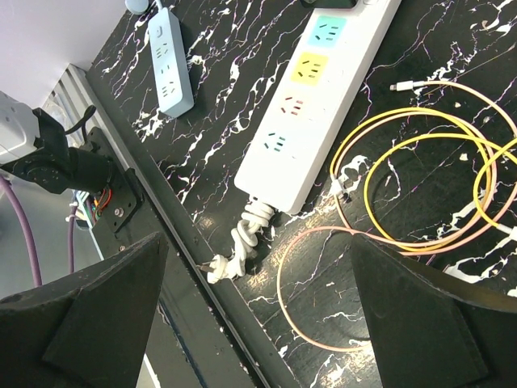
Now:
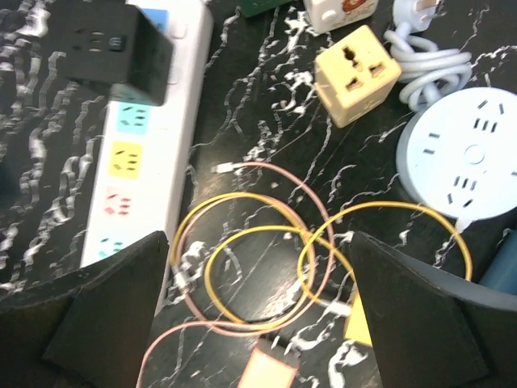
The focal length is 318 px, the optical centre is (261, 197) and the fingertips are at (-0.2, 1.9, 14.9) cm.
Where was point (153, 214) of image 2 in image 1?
[321, 117]
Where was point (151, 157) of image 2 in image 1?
[333, 67]
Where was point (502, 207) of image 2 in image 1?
out of view
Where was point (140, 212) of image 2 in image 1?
[308, 114]
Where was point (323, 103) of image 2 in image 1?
out of view
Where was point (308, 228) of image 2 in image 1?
[493, 149]
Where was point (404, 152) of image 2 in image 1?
out of view
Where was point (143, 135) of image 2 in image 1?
[331, 48]
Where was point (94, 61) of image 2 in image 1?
out of view
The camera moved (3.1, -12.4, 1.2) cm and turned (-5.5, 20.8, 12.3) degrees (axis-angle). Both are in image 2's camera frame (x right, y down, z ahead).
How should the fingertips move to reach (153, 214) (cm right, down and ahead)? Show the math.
Match in image 1: (321, 117)
Lens distortion: small
With the camera's turn undone = (321, 117) rotated by (5.5, -20.8, -12.3) degrees = (182, 84)
Disparity in y = 84 − 214 = -130 px
Pixels from centre = 84 − 197 = -113 px
Depth = (focal length × move down − pixels from centre × move ahead) / disparity = (318 × (-12.4) − (-113) × 1.2) / (-130) = (-3943.2 − (-135.6)) / (-130) = -3807.6 / (-130) = 29.3 cm
Right of the camera = (x − centre x) × depth / focal length = (153 − 261) × 29.3 / 318 = -10.0 cm
Down from the camera = (y − centre y) × depth / focal length = (214 − 197) × 29.3 / 318 = 1.6 cm
Offset = (right, down, depth) − fingertips = (-10.0, 1.6, 29.3) − (-0.2, 1.9, 14.9) = (-9.8, -0.3, 14.4) cm
If I closed now, would that point be between the fingertips? no
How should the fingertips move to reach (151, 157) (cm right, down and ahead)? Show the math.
Match in image 1: (333, 67)
Lens distortion: small
With the camera's turn undone = (333, 67) rotated by (5.5, -20.8, -12.3) degrees = (183, 29)
Disparity in y = 29 − 157 = -128 px
Pixels from centre = 29 − 197 = -168 px
Depth = (focal length × move down − pixels from centre × move ahead) / disparity = (318 × (-12.4) − (-168) × 1.2) / (-128) = (-3943.2 − (-201.6)) / (-128) = -3741.6 / (-128) = 29.2 cm
Right of the camera = (x − centre x) × depth / focal length = (151 − 261) × 29.2 / 318 = -10.1 cm
Down from the camera = (y − centre y) × depth / focal length = (157 − 197) × 29.2 / 318 = -3.7 cm
Offset = (right, down, depth) − fingertips = (-10.1, -3.7, 29.2) − (-0.2, 1.9, 14.9) = (-9.9, -5.6, 14.3) cm
If I closed now, would that point be between the fingertips? no
